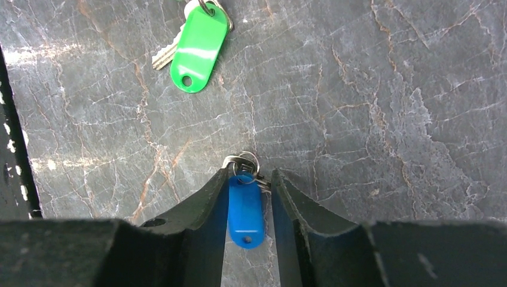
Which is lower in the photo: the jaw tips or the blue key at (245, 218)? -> The blue key at (245, 218) is lower in the photo.
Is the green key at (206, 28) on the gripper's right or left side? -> The green key at (206, 28)? left.
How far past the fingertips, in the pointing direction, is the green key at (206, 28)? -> 5.3 cm forward.
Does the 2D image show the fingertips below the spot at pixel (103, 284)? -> No.
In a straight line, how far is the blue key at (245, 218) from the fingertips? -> 2.6 cm, roughly.
